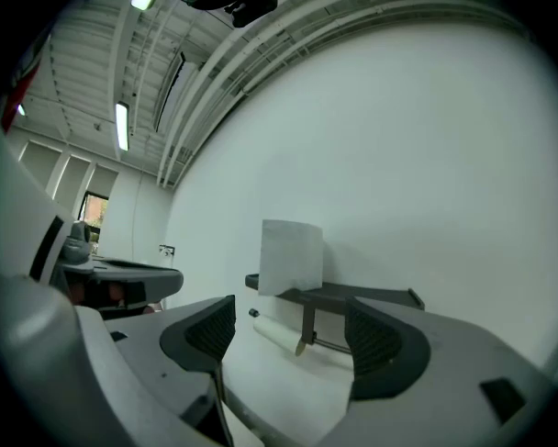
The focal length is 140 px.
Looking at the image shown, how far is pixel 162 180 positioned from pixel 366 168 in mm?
4406

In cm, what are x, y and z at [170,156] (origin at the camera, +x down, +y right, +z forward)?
(-132.8, -214.4, 219.7)

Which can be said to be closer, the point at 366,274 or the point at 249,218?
the point at 366,274

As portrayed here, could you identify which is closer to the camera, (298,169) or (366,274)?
(366,274)

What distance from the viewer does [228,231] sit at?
0.553 m

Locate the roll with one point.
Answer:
[289, 258]

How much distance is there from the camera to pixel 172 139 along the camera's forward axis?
1.748m

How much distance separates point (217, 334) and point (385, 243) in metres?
0.256

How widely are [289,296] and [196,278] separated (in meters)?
0.734

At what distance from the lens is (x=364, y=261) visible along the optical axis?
0.699 feet

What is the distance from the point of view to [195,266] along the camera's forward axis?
2.474 ft

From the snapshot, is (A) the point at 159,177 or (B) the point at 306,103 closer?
(B) the point at 306,103

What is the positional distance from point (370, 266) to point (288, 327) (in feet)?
0.606

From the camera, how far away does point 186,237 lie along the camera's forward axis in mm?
1071

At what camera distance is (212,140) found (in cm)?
153.4

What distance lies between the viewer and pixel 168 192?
328.8 centimetres

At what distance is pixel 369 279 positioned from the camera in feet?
0.652

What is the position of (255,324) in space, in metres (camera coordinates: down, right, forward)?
(0.203, -0.049, 0.239)

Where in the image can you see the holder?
(365, 293)

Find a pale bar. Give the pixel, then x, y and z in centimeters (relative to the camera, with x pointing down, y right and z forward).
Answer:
(275, 334), at (20.6, -0.8, 21.5)
